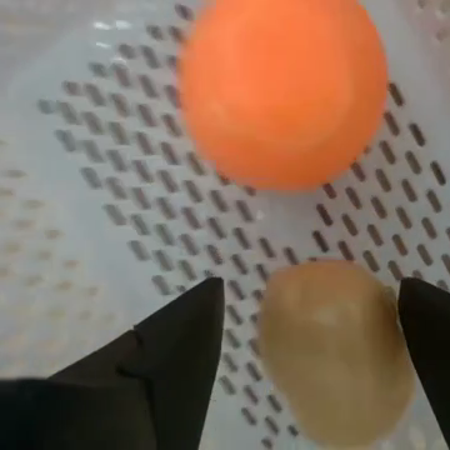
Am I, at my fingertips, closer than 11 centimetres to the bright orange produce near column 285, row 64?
yes

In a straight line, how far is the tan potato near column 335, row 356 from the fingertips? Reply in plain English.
Straight-line range from the fingertips to the tan potato near column 335, row 356: 0.6 inches.

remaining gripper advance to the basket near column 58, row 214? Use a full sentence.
Along the gripper's pointing direction, the basket near column 58, row 214 lies ahead of the fingertips by 1.0 inches.

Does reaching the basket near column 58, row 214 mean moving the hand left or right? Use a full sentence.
To center on the basket near column 58, row 214, the arm must translate left.

